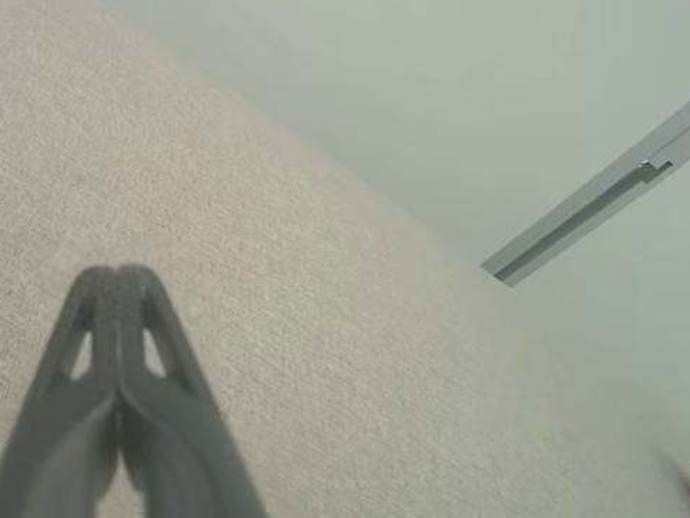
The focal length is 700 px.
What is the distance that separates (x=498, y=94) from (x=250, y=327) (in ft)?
2.017

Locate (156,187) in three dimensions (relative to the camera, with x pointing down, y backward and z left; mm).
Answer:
(-32, -318, 85)

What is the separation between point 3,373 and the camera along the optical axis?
0.201 meters

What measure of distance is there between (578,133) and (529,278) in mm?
217

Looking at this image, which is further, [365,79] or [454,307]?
[365,79]

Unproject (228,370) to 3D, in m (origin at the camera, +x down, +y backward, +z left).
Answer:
(0.043, -0.276, 0.044)

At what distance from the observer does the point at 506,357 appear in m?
0.487

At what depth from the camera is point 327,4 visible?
742 mm

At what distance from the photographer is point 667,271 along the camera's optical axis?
41.05 inches

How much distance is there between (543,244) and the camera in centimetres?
99.3

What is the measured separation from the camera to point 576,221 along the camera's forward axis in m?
0.972

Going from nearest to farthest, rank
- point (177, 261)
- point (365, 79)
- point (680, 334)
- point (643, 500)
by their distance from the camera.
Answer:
1. point (177, 261)
2. point (643, 500)
3. point (365, 79)
4. point (680, 334)

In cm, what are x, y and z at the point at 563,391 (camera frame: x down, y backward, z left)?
(8.3, -52.0, -13.3)

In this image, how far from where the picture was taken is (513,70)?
826 millimetres

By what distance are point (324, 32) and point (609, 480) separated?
0.495 metres

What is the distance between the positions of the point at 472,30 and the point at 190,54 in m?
0.297

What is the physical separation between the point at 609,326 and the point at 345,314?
0.810 m

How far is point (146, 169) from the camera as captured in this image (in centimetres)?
32.4

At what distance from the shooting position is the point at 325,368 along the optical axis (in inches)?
12.76

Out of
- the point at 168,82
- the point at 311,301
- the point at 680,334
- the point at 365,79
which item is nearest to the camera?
the point at 311,301

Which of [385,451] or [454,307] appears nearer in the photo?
[385,451]

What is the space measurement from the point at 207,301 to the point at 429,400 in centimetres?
13.4
